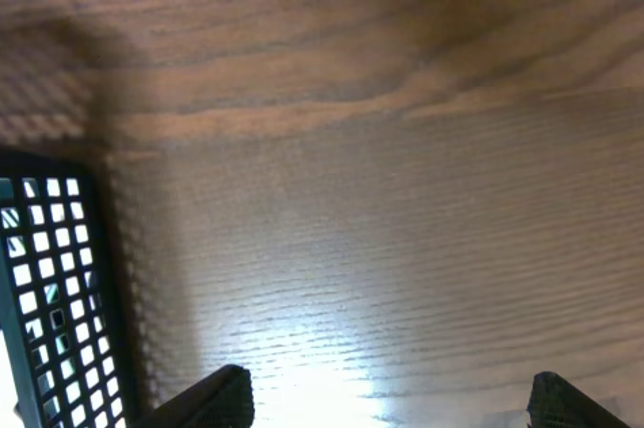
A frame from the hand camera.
Prompt: How far ahead of the fingertips is the black basket at pixel column 31, row 232, measured along the gripper's pointing direction in centimetres? Digits only.
Response: 10.4

Prompt: Do I correct left or right to get aligned with the black basket at pixel column 31, row 232?
Response: left

